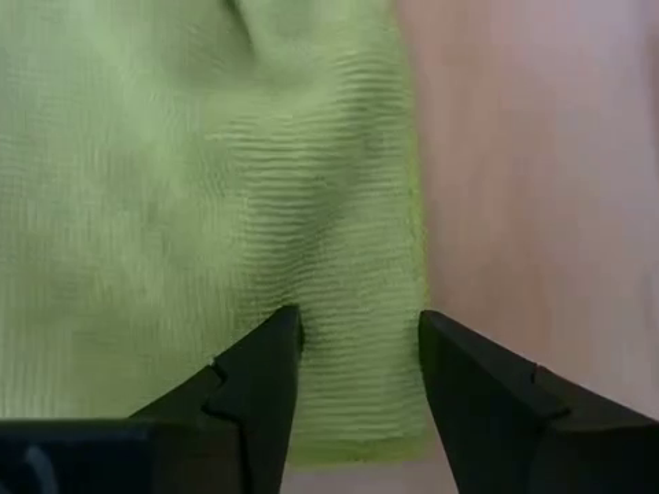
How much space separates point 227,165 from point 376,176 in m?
0.037

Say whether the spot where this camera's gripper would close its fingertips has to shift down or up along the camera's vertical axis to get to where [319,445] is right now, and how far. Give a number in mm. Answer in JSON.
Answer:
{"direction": "down", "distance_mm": 29}

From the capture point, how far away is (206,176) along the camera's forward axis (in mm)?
107

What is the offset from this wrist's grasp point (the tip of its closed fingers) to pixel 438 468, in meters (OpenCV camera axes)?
(0.021, 0.038, 0.006)

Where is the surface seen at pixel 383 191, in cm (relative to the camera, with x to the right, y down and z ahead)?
(1.3, -1.4, 11.2)

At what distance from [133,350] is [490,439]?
3.21 inches

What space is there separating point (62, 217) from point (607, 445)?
0.375ft

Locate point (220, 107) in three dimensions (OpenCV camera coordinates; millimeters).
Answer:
(-27, -34, 107)

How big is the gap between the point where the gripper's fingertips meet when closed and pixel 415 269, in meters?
0.020

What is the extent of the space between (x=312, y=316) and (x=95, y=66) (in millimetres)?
82

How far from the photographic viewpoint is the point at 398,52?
0.359 feet

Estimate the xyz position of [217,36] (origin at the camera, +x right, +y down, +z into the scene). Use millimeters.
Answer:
(-28, -53, 110)

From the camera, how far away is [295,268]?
10.9 centimetres

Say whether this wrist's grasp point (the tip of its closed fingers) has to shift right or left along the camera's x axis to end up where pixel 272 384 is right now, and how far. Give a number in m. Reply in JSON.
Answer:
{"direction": "left", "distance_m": 0.017}

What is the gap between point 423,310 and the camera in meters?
0.107

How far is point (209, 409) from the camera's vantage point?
0.060 metres

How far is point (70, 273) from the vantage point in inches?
4.12

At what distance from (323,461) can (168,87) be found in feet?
0.332

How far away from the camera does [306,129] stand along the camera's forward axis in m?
0.105

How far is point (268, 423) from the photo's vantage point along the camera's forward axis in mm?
72

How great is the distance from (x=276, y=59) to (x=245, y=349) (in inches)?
2.83

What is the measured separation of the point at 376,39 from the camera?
0.351 ft
